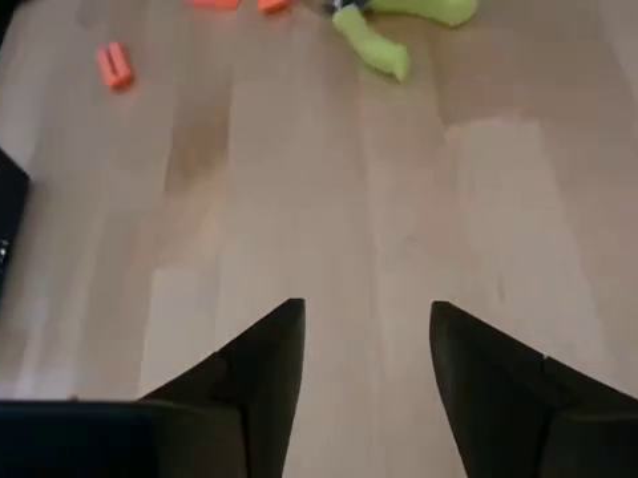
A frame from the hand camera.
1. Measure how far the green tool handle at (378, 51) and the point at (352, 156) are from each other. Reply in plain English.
The distance is about 72 mm.
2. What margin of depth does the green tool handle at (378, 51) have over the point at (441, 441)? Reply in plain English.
About 88 mm.
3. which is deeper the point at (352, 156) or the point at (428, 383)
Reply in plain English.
The point at (352, 156) is the more distant one.
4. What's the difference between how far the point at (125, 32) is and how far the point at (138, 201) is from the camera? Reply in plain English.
97 mm.
